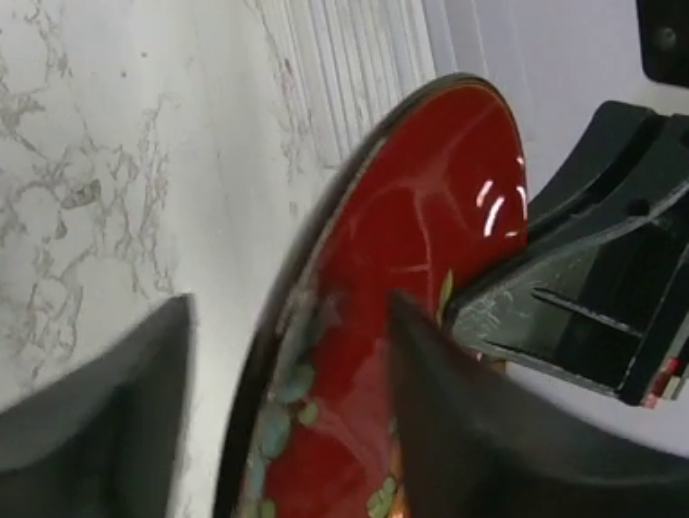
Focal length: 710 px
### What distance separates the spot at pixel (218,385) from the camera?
373 millimetres

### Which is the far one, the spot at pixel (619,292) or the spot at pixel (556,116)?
The spot at pixel (556,116)

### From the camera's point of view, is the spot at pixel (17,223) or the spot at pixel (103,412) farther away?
The spot at pixel (17,223)

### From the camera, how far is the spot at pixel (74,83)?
301 millimetres

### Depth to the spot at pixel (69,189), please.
292 millimetres

